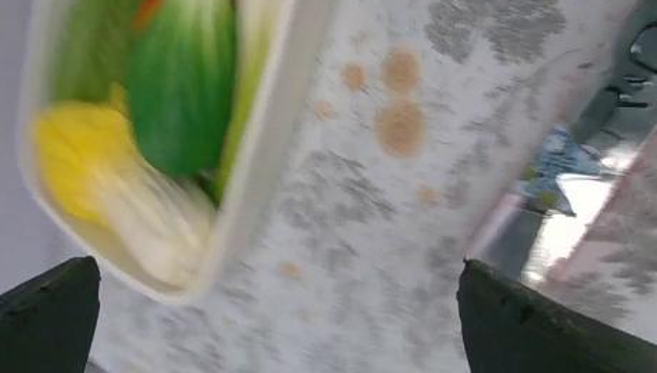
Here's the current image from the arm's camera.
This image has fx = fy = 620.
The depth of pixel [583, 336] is 3.9 inches.
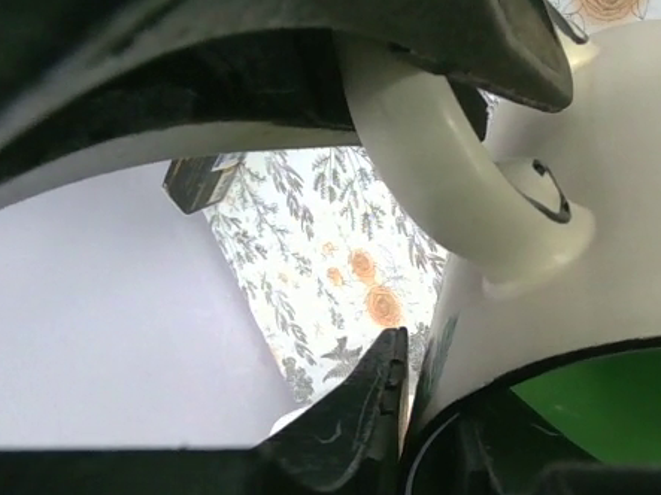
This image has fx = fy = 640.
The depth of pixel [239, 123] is 3.4 inches.
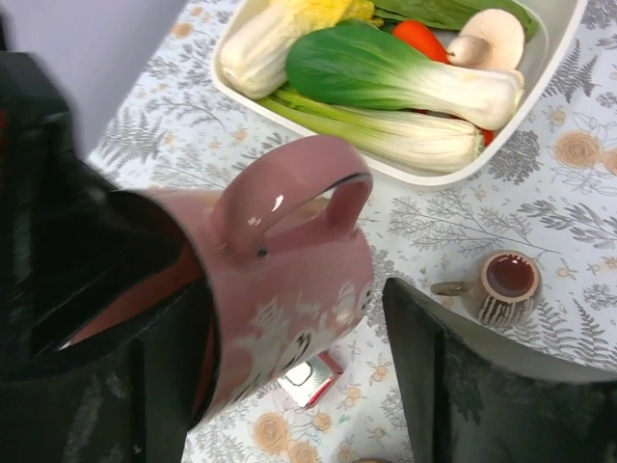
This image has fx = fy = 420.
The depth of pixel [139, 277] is 6.4 inches.
